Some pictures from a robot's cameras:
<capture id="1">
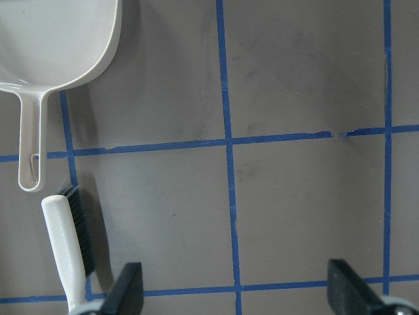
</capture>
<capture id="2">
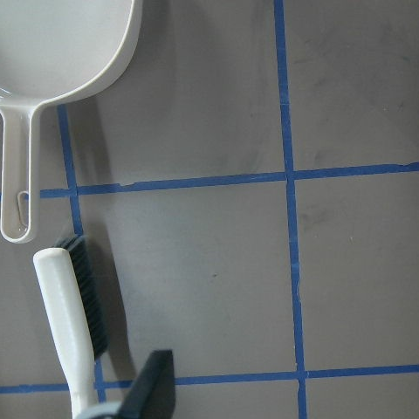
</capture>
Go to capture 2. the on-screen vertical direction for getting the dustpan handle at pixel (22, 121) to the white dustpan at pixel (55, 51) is up
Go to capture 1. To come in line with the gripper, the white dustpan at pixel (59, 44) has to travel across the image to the right.
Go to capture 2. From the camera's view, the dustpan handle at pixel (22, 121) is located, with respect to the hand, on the left.
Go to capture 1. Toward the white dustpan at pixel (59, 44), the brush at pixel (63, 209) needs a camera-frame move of 0.02 m left, 0.24 m up and 0.02 m forward.
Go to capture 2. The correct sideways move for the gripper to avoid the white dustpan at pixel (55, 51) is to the right.
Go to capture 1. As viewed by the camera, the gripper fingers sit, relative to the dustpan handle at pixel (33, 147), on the right.
